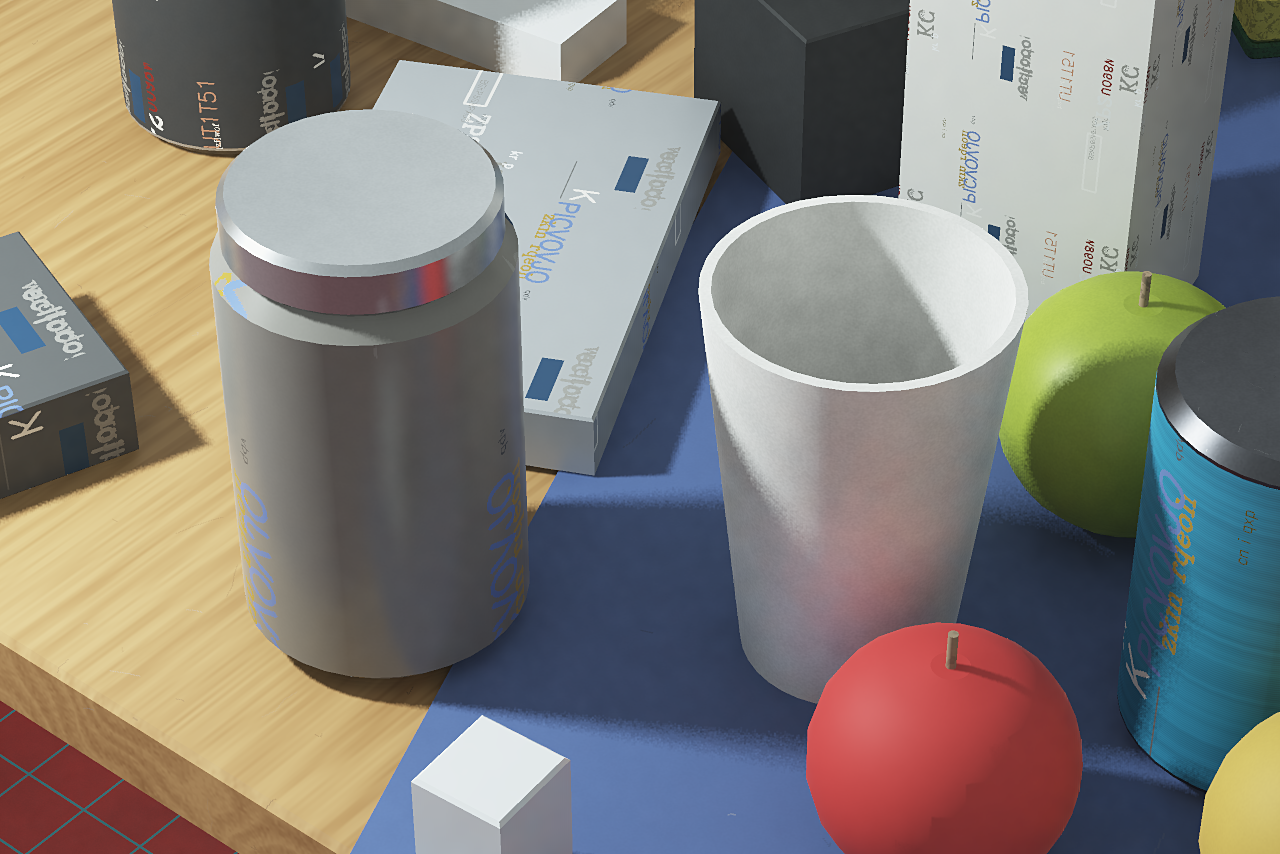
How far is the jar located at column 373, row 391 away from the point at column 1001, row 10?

21.2 centimeters.

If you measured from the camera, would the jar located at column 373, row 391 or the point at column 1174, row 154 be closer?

The jar located at column 373, row 391.

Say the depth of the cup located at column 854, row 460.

76.2 centimeters.

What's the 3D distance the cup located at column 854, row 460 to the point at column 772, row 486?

2.6 centimeters.

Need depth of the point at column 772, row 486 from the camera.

77.9 centimeters.

